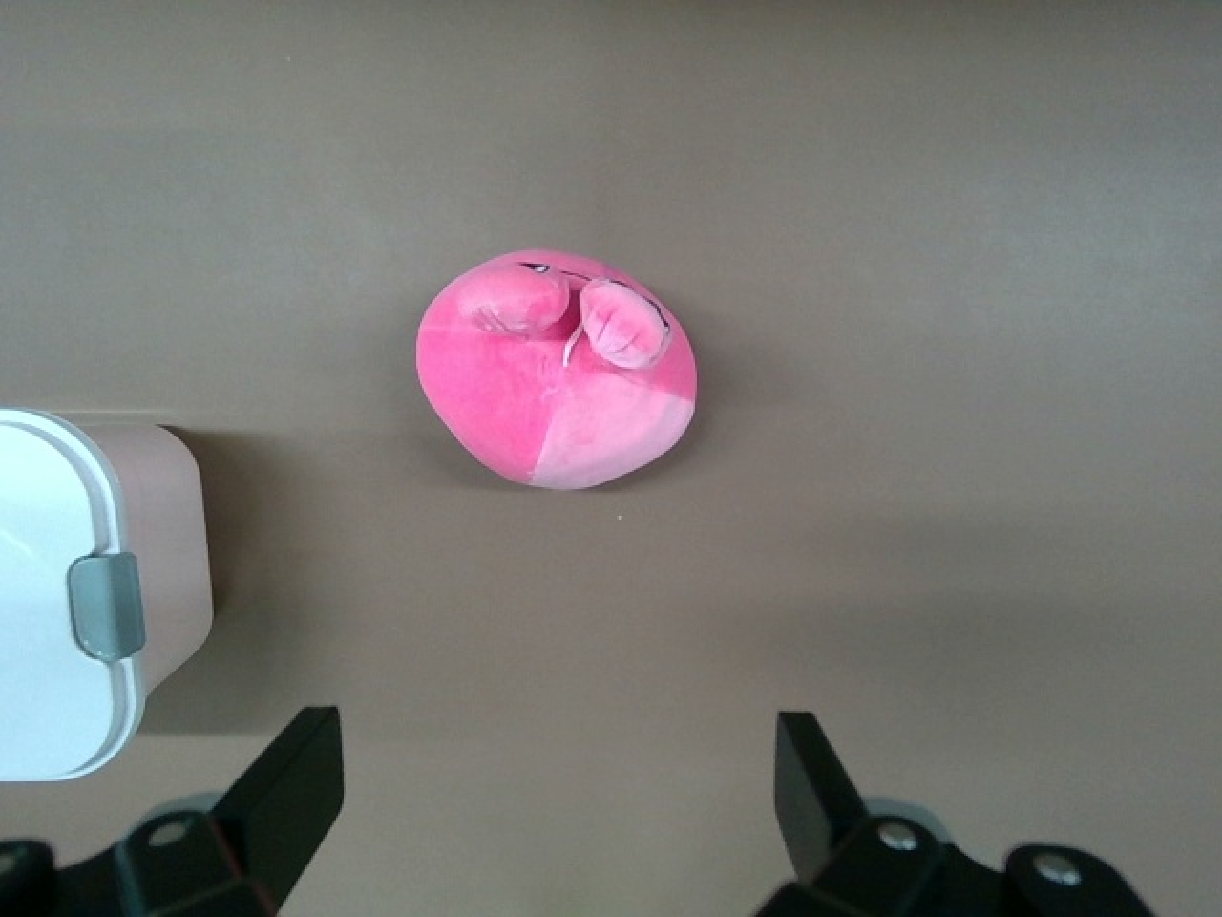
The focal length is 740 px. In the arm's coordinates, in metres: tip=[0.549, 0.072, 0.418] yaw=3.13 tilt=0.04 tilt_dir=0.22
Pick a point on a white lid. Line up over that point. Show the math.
White lid: at (69, 583)
Going straight down, the gripper lands at: (615, 471)
Offset right in the picture ~ -0.323 m
Offset up in the picture ~ -0.044 m
Picture right, in the arm's axes = (cos(yaw), sin(yaw)) = (cos(3.13), sin(3.13)) = (-1.000, 0.012)
Picture up, in the arm's axes = (-sin(yaw), cos(yaw)) = (-0.012, -1.000)
Move = offset right * picture right + offset up * picture up = -0.323 * (-1.000, 0.012) + (-0.044) * (-0.012, -1.000) = (0.324, 0.040) m
Target = tip + move = (0.549, 0.072) + (0.324, 0.040) = (0.873, 0.112) m
Distance to move = sqrt(0.324**2 + 0.040**2) = 0.326 m
Lined up before moving (within 0.02 m)? 0.326 >= 0.02, so no
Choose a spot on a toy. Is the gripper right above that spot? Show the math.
Toy: at (554, 363)
Going straight down, the gripper lands at: (615, 471)
Offset right in the picture ~ -0.030 m
Offset up in the picture ~ 0.083 m
Picture right, in the arm's axes = (cos(yaw), sin(yaw)) = (cos(3.13), sin(3.13)) = (-1.000, 0.012)
Picture up, in the arm's axes = (-sin(yaw), cos(yaw)) = (-0.012, -1.000)
Move = offset right * picture right + offset up * picture up = -0.030 * (-1.000, 0.012) + 0.083 * (-0.012, -1.000) = (0.029, -0.083) m
Target = tip + move = (0.549, 0.072) + (0.029, -0.083) = (0.578, -0.011) m
Distance to move = sqrt(0.029**2 + (-0.083)**2) = 0.088 m
Lined up (within 0.02 m)? 0.088 >= 0.02, so no
